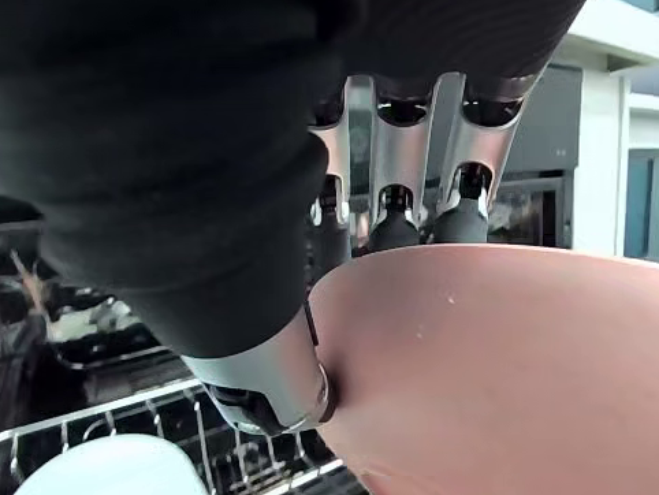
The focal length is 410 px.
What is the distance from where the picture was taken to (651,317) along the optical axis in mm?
70

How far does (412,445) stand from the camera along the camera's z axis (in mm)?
94

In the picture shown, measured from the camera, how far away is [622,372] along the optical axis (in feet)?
0.234

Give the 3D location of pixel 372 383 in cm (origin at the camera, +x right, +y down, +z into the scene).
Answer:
(1.1, 3.4, 9.9)

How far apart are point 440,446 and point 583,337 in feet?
0.129

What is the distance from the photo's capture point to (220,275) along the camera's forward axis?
0.064m

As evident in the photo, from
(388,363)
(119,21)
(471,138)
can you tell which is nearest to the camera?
(119,21)

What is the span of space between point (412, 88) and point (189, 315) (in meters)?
0.100

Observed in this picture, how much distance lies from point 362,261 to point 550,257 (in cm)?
4.4

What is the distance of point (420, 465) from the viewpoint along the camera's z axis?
0.302 ft

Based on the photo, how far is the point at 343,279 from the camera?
0.108 metres

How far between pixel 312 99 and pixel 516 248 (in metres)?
0.048

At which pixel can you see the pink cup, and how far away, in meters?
(566, 431), 0.075 meters

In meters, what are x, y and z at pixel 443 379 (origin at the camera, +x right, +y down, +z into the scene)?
(0.026, 0.030, 0.090)

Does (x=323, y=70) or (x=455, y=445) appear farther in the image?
(x=455, y=445)

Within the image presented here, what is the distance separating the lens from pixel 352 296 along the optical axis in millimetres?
104

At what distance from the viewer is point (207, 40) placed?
0.159 ft

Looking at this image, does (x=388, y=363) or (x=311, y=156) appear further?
(x=388, y=363)
